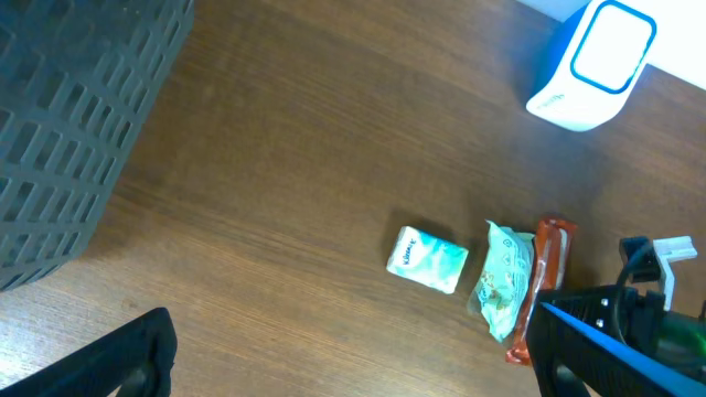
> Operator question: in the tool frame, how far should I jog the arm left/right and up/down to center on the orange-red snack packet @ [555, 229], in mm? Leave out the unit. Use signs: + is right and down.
239, 146
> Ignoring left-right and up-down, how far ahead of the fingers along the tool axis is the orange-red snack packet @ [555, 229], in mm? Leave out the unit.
293
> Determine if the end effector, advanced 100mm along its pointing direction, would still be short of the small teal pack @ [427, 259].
Yes
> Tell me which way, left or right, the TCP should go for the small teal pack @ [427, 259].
right
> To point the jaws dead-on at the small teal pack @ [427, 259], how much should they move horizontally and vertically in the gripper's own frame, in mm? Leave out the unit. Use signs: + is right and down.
79, 155
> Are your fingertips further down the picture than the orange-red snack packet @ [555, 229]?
Yes
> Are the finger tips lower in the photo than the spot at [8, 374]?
No
